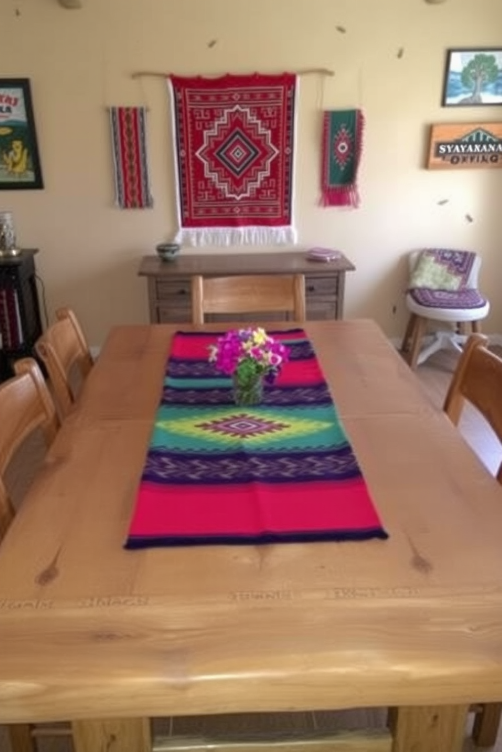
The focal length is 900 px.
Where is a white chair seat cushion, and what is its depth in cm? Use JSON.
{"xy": [447, 304], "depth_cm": 446.9}
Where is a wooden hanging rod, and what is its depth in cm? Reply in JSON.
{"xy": [217, 75], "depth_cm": 446.2}
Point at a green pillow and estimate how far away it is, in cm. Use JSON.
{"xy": [433, 274], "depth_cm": 472.2}
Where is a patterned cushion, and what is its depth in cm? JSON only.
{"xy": [448, 298], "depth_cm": 452.0}
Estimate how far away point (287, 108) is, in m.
4.517
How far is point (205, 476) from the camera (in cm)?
252.9
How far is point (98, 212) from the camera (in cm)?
466.8
